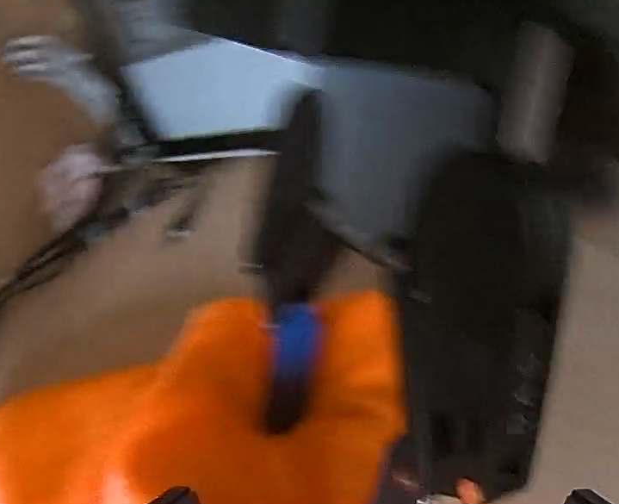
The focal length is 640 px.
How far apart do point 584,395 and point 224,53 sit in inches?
15.20

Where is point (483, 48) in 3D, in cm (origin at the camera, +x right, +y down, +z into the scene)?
(3.7, -4.6, 13.6)

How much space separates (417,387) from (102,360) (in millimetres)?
313

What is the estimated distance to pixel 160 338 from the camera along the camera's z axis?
0.412 metres

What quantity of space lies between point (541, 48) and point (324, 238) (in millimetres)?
102

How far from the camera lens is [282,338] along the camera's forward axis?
0.240 m

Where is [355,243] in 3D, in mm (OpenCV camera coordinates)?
(13, -3, 186)

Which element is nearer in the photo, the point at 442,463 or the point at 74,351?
the point at 442,463

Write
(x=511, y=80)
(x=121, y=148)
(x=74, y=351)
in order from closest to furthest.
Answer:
(x=511, y=80) → (x=74, y=351) → (x=121, y=148)

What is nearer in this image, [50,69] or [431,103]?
[431,103]

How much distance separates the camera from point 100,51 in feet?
1.980

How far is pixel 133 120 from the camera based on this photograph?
63.0 centimetres

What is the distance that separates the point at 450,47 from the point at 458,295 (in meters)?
0.057

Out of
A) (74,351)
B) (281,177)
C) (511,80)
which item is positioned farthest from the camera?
(74,351)

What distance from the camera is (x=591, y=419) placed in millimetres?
239

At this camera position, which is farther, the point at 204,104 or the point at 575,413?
the point at 204,104

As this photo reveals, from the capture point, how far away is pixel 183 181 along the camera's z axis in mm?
592

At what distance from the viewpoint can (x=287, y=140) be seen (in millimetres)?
222

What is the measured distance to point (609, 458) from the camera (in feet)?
0.728

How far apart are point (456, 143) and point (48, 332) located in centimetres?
42.0

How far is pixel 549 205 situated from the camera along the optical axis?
13.7cm

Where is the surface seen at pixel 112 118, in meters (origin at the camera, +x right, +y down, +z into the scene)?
(-0.204, -0.141, 0.647)

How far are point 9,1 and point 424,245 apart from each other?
1.873 feet
